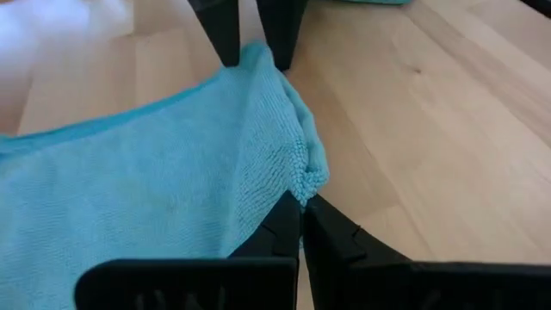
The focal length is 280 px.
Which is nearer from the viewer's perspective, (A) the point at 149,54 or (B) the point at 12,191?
(B) the point at 12,191

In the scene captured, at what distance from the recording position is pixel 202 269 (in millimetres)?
35

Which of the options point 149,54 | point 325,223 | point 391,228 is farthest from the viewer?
point 149,54

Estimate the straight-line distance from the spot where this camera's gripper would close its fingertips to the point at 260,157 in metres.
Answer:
0.04

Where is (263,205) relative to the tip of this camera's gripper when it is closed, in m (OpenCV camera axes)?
(-0.017, 0.002, 0.015)

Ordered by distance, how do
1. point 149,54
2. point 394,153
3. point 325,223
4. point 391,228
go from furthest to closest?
point 149,54 → point 394,153 → point 391,228 → point 325,223

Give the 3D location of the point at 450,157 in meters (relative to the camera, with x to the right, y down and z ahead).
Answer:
(0.102, 0.000, 0.164)

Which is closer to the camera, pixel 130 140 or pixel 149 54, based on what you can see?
pixel 130 140

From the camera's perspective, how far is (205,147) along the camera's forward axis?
17.5 cm

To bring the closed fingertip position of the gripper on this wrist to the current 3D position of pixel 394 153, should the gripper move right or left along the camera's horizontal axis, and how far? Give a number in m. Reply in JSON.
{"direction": "right", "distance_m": 0.061}

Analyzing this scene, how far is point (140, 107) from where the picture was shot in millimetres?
200

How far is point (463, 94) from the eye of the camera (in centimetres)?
18.9

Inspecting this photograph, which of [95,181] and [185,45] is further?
[185,45]

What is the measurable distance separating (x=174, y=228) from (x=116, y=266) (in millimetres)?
122

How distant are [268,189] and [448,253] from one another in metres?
0.10

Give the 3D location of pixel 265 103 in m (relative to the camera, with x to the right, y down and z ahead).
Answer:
(-0.006, -0.028, 0.142)

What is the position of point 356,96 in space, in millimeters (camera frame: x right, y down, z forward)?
(56, -44, 198)

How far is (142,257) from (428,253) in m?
0.14

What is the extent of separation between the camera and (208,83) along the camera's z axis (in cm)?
20.5

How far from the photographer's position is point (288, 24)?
0.706ft

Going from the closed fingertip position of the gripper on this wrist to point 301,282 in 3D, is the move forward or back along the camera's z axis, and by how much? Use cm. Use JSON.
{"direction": "forward", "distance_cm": 2.6}

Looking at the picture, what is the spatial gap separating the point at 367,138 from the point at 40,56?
31.6 centimetres

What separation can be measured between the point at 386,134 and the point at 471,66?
92 mm

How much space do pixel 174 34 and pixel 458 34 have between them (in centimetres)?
24.9

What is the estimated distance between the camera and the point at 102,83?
23.7 cm

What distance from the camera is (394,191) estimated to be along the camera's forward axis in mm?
156

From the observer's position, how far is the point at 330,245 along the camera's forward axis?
0.231 ft
